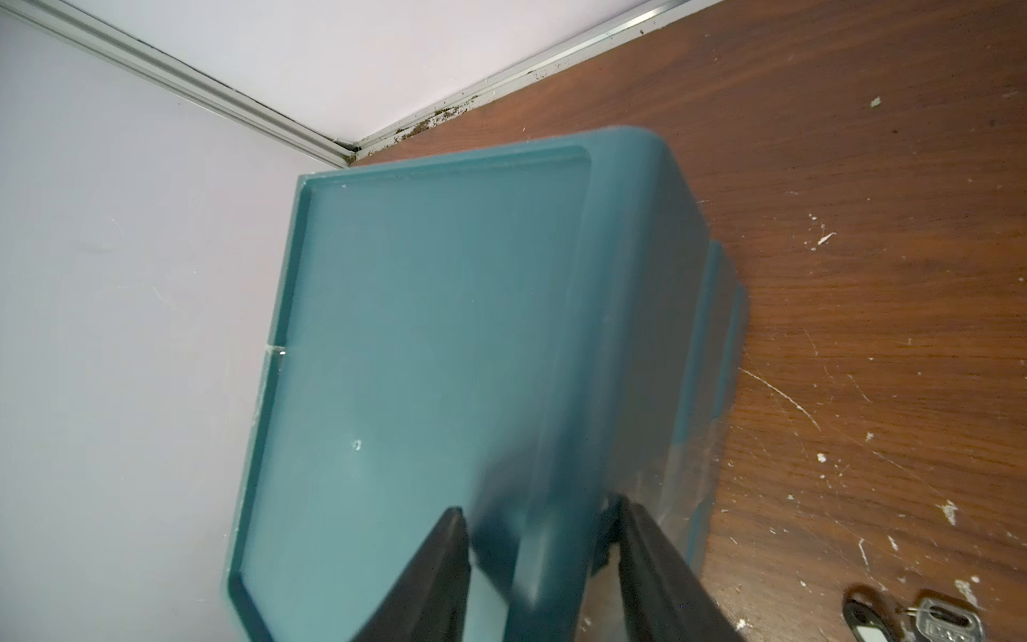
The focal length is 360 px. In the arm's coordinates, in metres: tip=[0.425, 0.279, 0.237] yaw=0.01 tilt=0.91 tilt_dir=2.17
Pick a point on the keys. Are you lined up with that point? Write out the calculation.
Keys: pixel (918, 617)
Where the gripper would land, going straight down: (542, 530)
Error right in the picture ≈ 0.099 m
Error up in the picture ≈ -0.070 m
Picture right, in the arm's axes = (cos(yaw), sin(yaw)) = (cos(0.01), sin(0.01)) = (1.000, 0.010)
Picture up, in the arm's axes = (-sin(yaw), cos(yaw)) = (-0.010, 1.000)
Move = error right × picture right + error up × picture up = 0.099 × (1.000, 0.010) + (-0.070) × (-0.010, 1.000) = (0.100, -0.069) m
Goal = tip + move = (0.425, 0.279) + (0.100, -0.069) = (0.525, 0.210) m
Length of the move = √(0.100² + (-0.069)²) = 0.121 m
Lined up (within 0.02 m)? 0.121 ≥ 0.02, so no
